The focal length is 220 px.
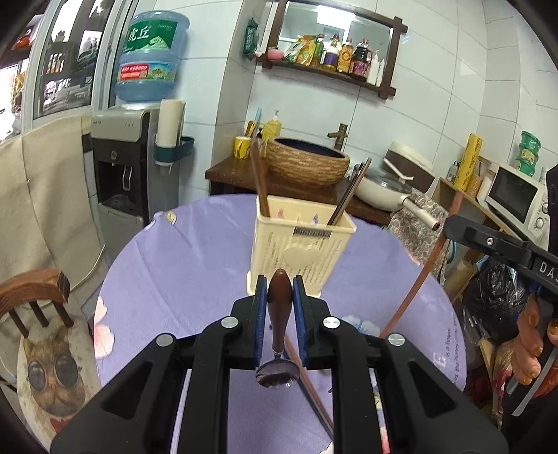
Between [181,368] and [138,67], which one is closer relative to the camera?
[181,368]

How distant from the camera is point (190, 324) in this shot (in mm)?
274

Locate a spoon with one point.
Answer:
(278, 327)

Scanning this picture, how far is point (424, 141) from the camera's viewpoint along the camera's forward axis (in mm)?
1025

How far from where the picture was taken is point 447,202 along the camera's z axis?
3.749 ft

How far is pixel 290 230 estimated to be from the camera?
11.13 inches

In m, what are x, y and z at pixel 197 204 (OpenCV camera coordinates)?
(-0.222, -0.059, 0.552)

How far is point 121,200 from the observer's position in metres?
0.773

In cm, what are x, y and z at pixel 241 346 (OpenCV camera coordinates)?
(-1.3, 4.3, 6.8)

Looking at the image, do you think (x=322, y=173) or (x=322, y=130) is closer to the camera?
(x=322, y=173)

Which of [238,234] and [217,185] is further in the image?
[217,185]

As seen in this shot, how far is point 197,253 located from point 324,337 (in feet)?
1.244

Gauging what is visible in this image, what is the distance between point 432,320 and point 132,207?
1059 millimetres

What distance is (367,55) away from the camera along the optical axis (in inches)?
30.22

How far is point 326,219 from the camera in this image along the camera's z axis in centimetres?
35.9

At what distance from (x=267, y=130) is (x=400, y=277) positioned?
0.965 meters

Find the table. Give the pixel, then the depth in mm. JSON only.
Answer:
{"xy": [181, 265], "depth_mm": 368}

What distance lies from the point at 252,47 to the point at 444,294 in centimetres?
116.1

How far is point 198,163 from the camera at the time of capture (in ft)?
2.920
